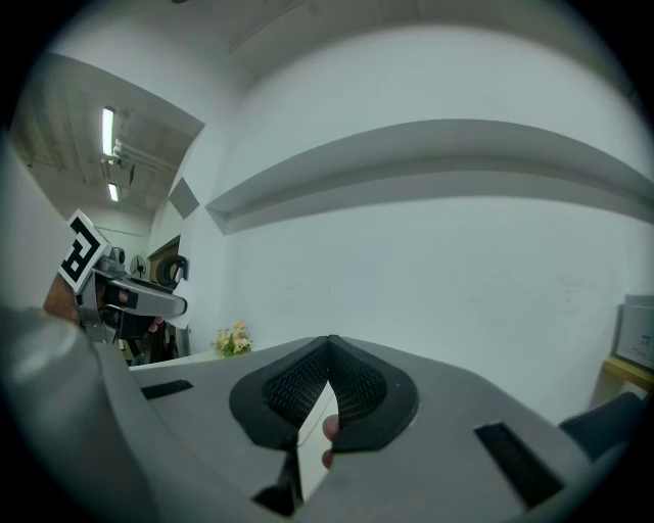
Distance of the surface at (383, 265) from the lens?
43.9 cm
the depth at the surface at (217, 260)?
82.2 cm
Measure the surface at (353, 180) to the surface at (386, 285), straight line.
38.2 cm
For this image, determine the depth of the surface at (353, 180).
51.6 cm
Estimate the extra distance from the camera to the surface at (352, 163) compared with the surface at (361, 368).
40.7 cm
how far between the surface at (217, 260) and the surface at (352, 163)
89.8 cm
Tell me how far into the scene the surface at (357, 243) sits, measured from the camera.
48.4 cm
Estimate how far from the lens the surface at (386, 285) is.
42.8 cm
